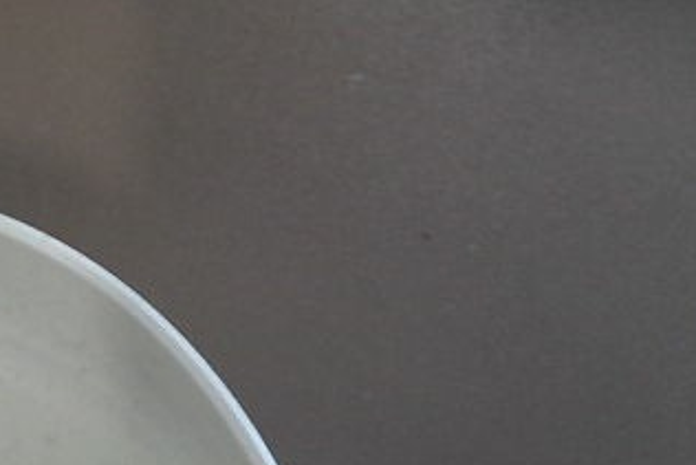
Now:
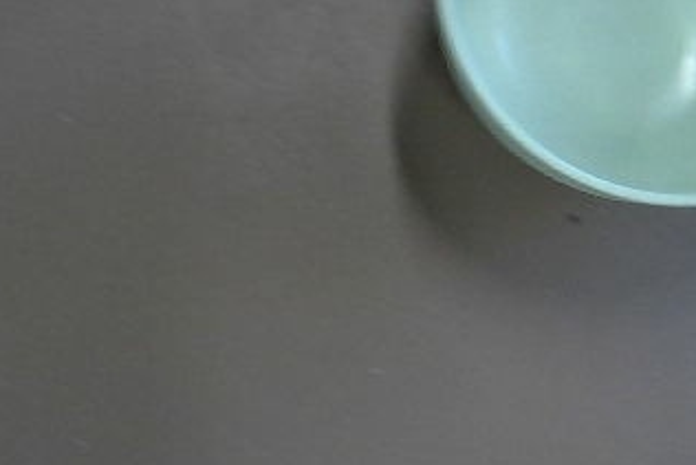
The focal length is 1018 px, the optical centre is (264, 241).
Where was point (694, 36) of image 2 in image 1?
out of view
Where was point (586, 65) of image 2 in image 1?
out of view
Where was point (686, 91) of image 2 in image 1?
out of view
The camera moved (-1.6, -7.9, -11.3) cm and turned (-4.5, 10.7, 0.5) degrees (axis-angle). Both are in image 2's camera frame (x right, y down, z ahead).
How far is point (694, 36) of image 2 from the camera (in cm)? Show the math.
Match in image 1: out of view, so can't triangulate
Estimated depth: about 31.9 cm
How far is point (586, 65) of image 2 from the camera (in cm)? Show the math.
Match in image 1: out of view, so can't triangulate
Estimated depth: about 32.7 cm
